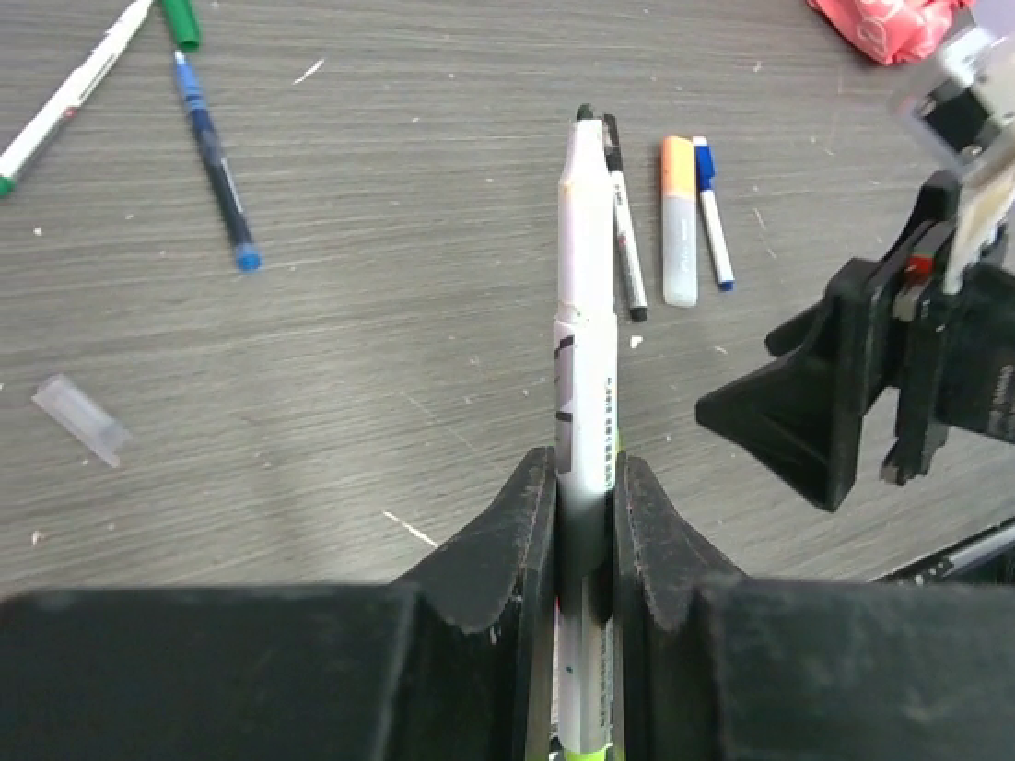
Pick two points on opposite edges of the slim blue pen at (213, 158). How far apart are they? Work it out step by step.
True size ≈ 12.0 cm
Opposite edges: (178, 51), (251, 270)
Size in the image = √((251 - 178)² + (270 - 51)²) = 231 px
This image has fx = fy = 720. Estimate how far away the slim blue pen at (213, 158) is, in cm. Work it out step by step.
Distance = focal length · true size / size in the image = 720 · 12.0 / 231 = 37.4 cm
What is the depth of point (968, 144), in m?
0.21
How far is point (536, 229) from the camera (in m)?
0.44
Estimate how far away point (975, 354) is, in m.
0.25
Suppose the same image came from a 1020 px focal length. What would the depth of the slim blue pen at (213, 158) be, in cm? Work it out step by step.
Distance = focal length · true size / size in the image = 1020 · 12.0 / 231 = 53.0 cm
